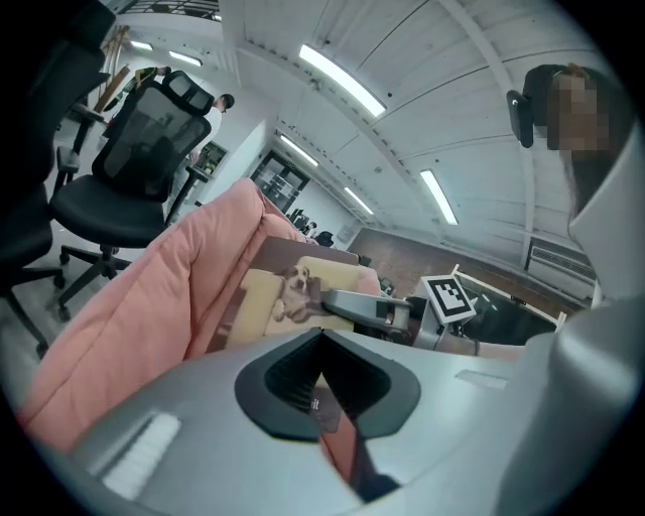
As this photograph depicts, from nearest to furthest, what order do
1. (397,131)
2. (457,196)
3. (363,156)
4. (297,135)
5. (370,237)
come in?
(397,131) < (457,196) < (363,156) < (297,135) < (370,237)

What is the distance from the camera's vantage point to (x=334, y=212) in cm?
558.2

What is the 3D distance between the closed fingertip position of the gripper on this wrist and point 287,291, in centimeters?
10.7

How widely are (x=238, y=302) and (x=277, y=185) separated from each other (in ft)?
19.659

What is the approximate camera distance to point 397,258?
4751 mm

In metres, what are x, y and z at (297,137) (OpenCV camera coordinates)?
(-0.747, -3.501, 3.751)

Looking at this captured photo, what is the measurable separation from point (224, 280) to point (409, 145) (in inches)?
125.08

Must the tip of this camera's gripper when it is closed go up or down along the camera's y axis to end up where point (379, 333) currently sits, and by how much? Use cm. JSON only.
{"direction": "down", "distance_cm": 4.7}

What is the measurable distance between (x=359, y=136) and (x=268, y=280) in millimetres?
3585

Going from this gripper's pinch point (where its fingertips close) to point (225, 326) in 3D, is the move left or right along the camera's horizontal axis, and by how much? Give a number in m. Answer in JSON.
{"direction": "left", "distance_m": 0.134}

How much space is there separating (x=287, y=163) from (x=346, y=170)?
234.8 centimetres

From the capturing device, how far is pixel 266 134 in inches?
140.77

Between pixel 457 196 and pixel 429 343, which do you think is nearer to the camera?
pixel 429 343

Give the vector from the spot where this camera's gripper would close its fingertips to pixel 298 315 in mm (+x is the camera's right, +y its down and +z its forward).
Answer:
(-39, 22, 74)

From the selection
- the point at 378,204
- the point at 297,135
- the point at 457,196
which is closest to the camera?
the point at 457,196

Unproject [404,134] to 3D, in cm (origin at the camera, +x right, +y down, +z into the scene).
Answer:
(134.2, -202.8, 193.3)

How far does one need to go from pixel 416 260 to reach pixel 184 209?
5958 millimetres

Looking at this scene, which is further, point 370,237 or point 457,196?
point 370,237

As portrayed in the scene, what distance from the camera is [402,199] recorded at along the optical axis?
12.321ft

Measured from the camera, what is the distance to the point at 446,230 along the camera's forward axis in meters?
3.490

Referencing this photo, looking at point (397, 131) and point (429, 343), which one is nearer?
point (429, 343)

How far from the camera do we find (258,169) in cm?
496.2

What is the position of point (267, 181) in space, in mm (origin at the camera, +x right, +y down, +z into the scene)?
(-2091, -2823, 5185)

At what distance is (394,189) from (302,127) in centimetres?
295.5

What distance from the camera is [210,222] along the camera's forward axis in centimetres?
29.4

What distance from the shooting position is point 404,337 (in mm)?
162

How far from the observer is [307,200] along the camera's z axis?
17.107ft
